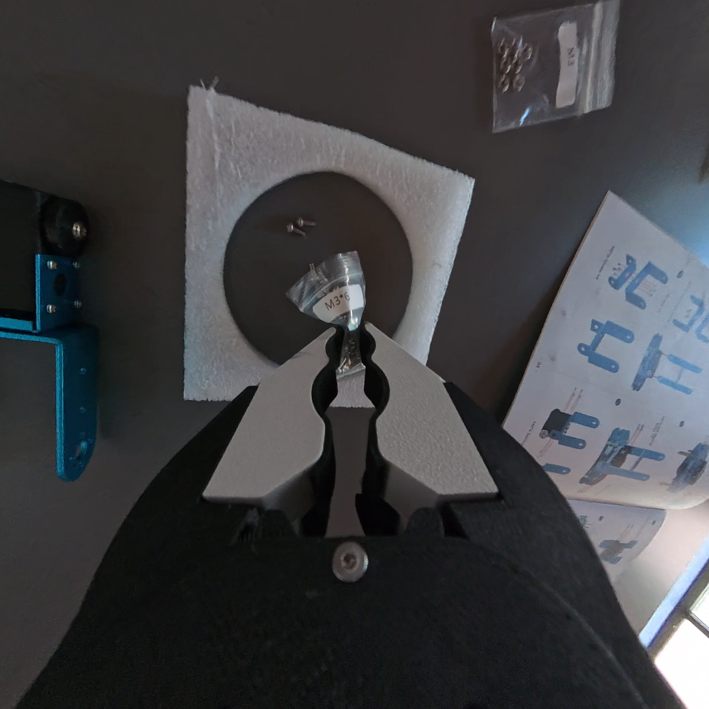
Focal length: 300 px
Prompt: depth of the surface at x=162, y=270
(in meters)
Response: Approx. 0.125 meters

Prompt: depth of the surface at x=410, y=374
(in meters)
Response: Approx. 0.101 meters

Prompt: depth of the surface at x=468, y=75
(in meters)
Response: Approx. 0.131 meters

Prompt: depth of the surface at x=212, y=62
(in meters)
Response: Approx. 0.107 meters

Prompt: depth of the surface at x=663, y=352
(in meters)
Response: Approx. 0.221 meters

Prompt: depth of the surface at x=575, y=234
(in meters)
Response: Approx. 0.172 meters

